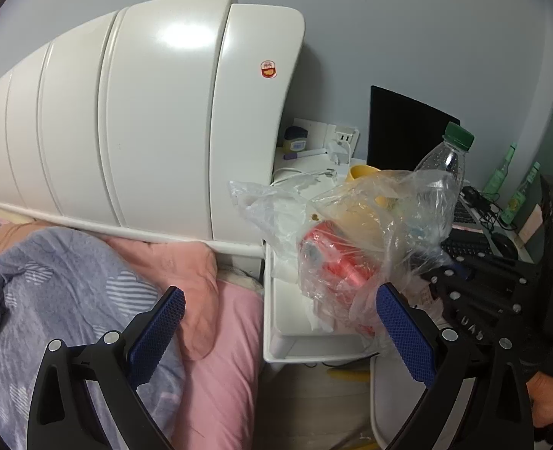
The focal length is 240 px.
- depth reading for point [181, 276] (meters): 0.488
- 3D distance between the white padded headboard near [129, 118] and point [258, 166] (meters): 0.279
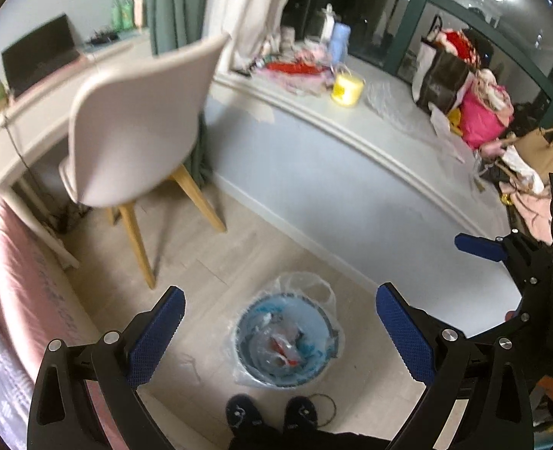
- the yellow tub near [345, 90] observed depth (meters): 0.535
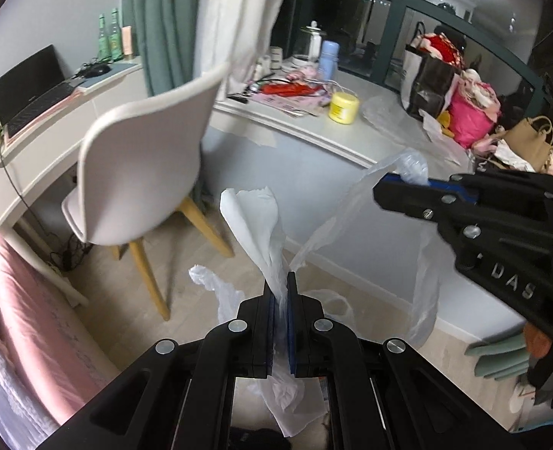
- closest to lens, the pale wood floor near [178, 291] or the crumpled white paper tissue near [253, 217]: crumpled white paper tissue
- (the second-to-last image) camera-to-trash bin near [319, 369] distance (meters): 0.474
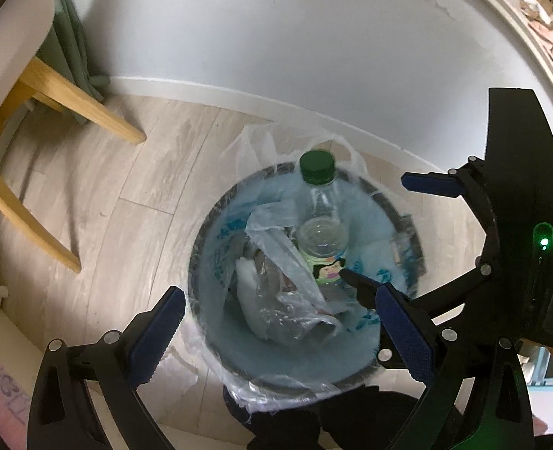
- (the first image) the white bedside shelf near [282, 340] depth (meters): 0.253
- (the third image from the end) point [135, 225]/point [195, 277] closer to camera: point [135, 225]
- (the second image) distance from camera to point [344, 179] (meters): 0.651
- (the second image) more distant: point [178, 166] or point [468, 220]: point [178, 166]
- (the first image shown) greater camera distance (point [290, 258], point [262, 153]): point [262, 153]
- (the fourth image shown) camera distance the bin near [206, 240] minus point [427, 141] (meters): -0.310
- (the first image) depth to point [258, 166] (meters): 0.412
